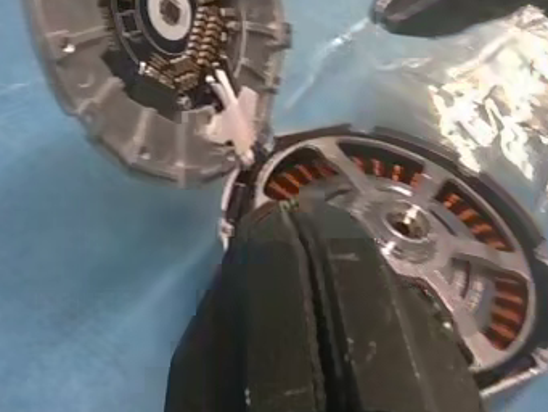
- I need to know which is nearer the camera, the point at (94, 18) or the point at (495, 193).
1) the point at (94, 18)
2) the point at (495, 193)
- 1) the point at (94, 18)
- Can you tell how far the point at (238, 330) is from the camera?
1) 121 mm
2) 69 mm
3) 23 mm
4) 40 mm
- 2) 69 mm
- At what distance from the camera does the point at (367, 107) appear?
1) 142 mm
2) 263 mm
- 2) 263 mm
- What's the z-distance of the point at (481, 362) from the camera?
1) 109 mm
2) 154 mm
3) 218 mm
- 2) 154 mm
- Please tell me the depth of the point at (397, 31) as seen from the camera.
1) 432 mm
2) 168 mm
3) 269 mm
- 2) 168 mm
